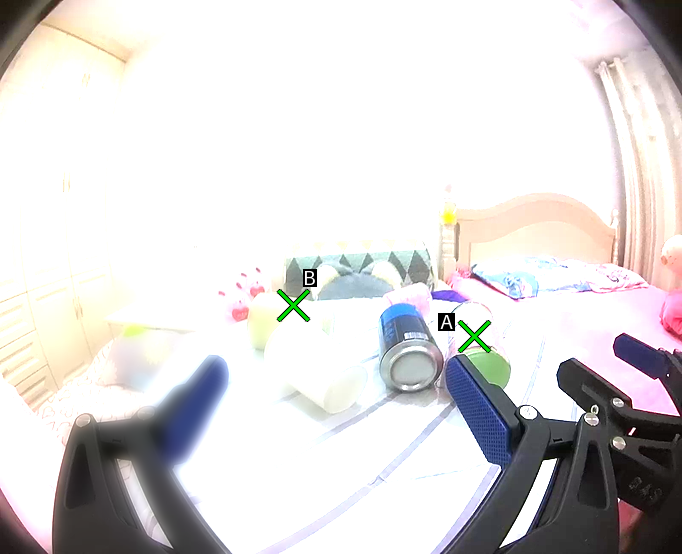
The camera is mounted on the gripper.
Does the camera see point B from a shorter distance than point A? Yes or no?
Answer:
No
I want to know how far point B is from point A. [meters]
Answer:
Around 0.219 metres
